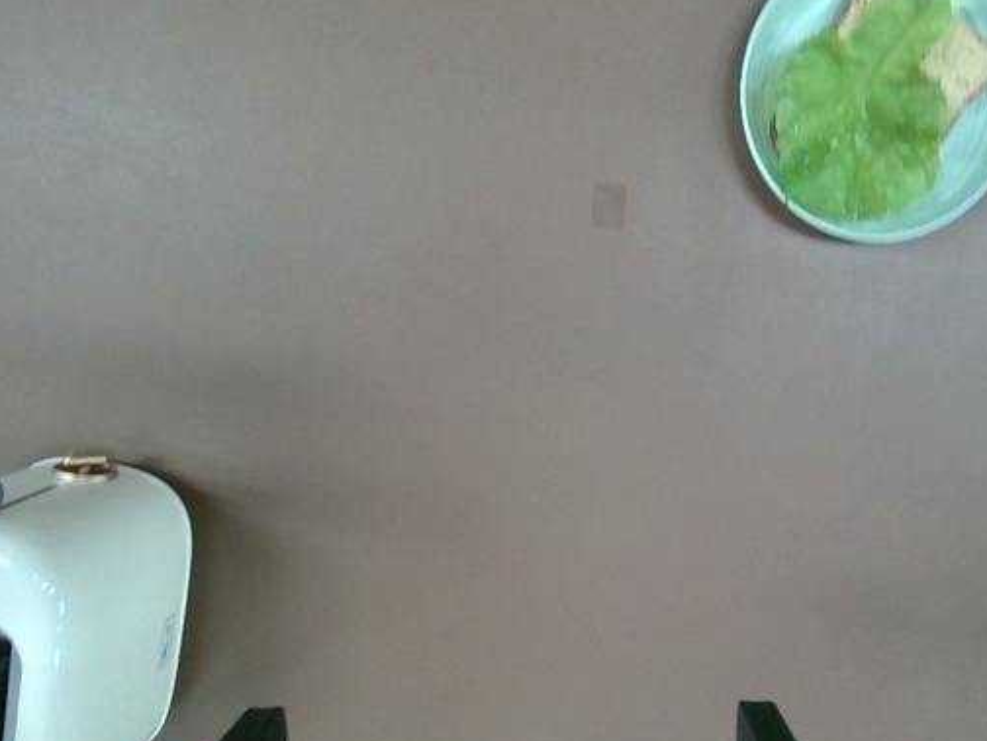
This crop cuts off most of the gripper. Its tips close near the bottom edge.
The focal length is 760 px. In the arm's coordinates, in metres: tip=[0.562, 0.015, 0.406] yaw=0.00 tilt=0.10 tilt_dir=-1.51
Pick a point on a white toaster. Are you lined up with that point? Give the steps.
White toaster: at (59, 589)
Where the gripper would land: (546, 410)
Offset right in the picture ≈ -0.280 m
Offset up in the picture ≈ -0.073 m
Picture right, in the arm's axes = (cos(yaw), sin(yaw)) = (cos(0.00), sin(0.00)) = (1.000, 0.000)
Picture up, in the arm's axes = (-sin(yaw), cos(yaw)) = (0.000, 1.000)
Move = offset right × picture right + offset up × picture up = -0.280 × (1.000, 0.000) + (-0.073) × (0.000, 1.000) = (-0.280, -0.073) m
New position = tip + move = (0.562, 0.015) + (-0.280, -0.073) = (0.282, -0.058) m
Distance to move = √((-0.280)² + (-0.073)²) = 0.289 m
Lined up (within 0.02 m)? 0.289 ≥ 0.02, so no
